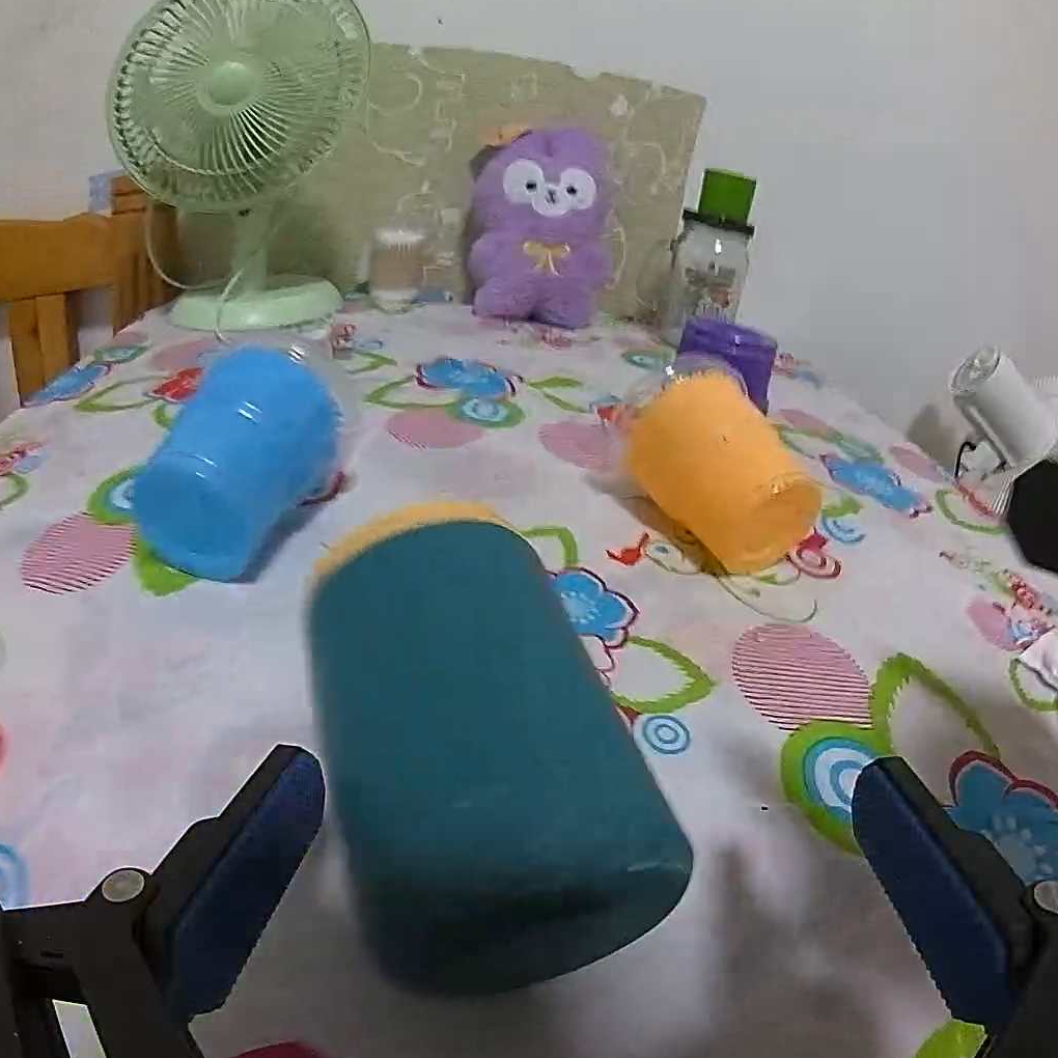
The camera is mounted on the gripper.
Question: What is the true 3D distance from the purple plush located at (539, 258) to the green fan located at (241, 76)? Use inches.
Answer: 12.6

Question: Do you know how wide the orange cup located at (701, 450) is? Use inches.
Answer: 2.2

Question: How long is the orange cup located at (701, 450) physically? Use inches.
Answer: 3.4

